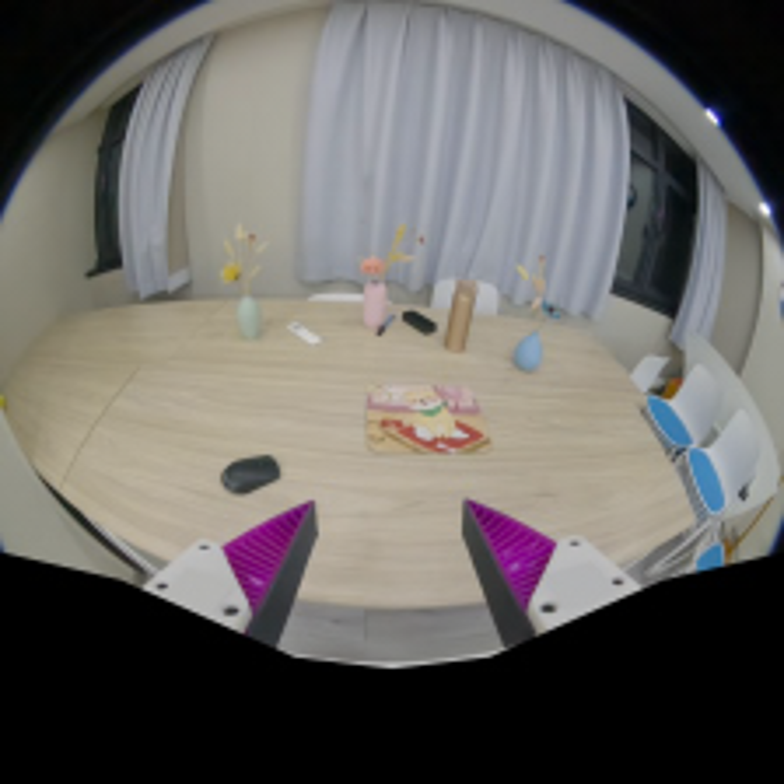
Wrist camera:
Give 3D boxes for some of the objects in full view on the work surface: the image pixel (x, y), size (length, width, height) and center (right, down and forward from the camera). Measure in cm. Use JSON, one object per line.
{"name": "black computer mouse", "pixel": [246, 474], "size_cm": [10.0, 5.5, 3.4], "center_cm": [-24.5, 14.7, 47.7]}

